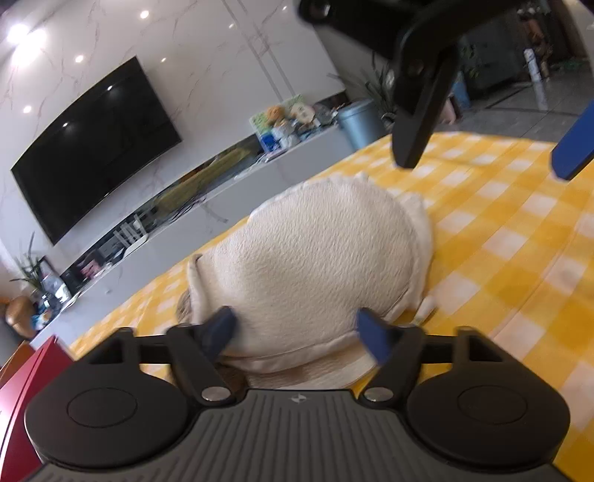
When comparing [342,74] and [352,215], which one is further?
[342,74]

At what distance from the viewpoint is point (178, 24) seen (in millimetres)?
1237

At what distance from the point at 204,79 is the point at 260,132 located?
523 millimetres

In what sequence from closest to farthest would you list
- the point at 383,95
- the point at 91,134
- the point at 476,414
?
the point at 476,414
the point at 91,134
the point at 383,95

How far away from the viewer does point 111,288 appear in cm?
144.4

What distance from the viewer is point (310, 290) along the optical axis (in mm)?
145

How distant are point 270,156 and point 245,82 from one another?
1.770ft

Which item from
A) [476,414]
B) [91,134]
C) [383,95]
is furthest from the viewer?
[383,95]

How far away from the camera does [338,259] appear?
5.77 inches

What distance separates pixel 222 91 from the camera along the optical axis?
1516 millimetres

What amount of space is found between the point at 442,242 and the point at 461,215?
0.127 ft

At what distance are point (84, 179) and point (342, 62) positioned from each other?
193.3 centimetres

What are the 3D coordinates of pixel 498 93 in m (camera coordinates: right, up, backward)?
(1.934, 1.486, -1.826)

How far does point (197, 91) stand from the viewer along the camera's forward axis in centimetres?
146.4

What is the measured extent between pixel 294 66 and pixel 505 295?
193.8cm

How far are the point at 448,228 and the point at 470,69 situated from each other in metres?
2.588

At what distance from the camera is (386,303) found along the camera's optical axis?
0.466 feet

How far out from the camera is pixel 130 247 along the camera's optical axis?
151.5 cm

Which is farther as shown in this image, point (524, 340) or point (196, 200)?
point (196, 200)

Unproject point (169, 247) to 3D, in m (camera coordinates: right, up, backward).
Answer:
(-0.748, -0.001, -1.496)

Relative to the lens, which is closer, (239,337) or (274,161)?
(239,337)

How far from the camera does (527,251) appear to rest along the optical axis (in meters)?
0.140

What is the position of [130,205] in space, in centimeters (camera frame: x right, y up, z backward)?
(-109.4, 27.1, -156.7)
